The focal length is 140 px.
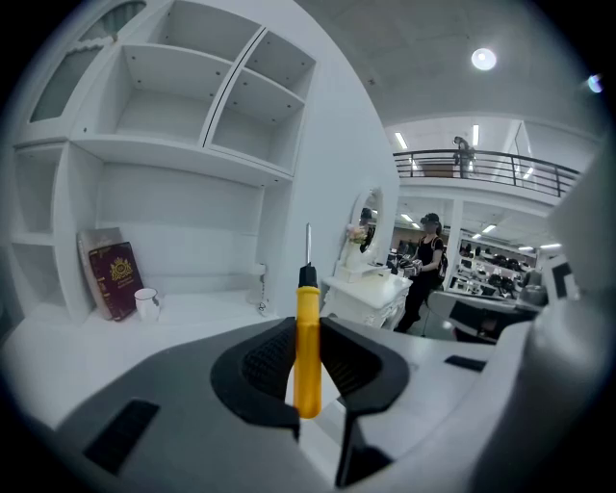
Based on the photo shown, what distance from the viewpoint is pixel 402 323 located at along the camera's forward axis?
1541 millimetres

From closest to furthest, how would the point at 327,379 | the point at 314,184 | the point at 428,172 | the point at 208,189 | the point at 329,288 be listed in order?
the point at 327,379, the point at 208,189, the point at 314,184, the point at 329,288, the point at 428,172

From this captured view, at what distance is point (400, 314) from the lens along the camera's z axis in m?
1.434

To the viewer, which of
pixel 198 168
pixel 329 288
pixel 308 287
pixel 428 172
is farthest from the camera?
pixel 428 172

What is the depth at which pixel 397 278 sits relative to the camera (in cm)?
140.1

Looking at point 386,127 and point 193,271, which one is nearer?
point 193,271

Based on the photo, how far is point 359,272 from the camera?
44.34 inches

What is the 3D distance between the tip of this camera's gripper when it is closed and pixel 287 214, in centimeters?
42.6

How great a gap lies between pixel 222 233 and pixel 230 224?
0.170ft

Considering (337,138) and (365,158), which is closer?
(337,138)

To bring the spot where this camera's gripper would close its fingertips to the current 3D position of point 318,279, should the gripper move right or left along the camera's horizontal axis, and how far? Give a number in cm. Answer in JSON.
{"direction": "right", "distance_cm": 7.5}

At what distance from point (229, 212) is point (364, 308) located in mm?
915

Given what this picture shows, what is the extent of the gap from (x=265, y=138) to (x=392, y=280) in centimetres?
153.2

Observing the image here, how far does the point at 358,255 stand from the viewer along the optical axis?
115.6cm

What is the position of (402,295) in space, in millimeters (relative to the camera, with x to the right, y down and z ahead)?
(917, 466, 1208)

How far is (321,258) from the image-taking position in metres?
1.041

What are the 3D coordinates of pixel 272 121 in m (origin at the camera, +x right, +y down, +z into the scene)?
(-0.162, -0.593, 0.554)

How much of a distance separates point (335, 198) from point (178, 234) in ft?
3.056

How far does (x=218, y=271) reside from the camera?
1.973 ft

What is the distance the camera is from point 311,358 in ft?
0.306

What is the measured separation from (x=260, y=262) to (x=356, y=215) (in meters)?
0.874

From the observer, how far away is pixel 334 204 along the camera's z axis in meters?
0.997

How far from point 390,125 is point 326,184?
16.629 ft

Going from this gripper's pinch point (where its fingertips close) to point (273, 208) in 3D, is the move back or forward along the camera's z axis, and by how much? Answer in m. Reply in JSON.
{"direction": "forward", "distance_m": 0.464}

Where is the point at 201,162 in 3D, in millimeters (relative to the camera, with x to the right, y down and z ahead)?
(-329, -264, 357)

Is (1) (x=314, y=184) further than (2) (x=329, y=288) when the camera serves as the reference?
No

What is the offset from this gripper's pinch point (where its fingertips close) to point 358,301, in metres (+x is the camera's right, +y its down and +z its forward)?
(0.321, 0.300, 0.756)
